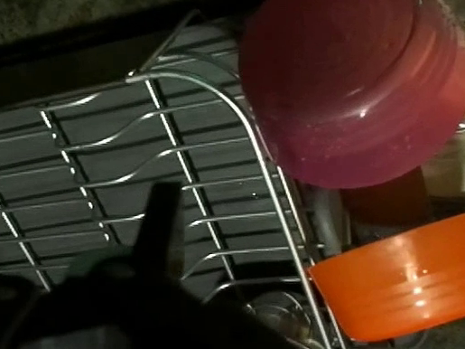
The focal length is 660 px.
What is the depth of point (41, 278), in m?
0.589
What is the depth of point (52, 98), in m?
0.374
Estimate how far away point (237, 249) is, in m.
0.507
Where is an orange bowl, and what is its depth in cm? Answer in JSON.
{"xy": [427, 277], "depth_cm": 34.3}
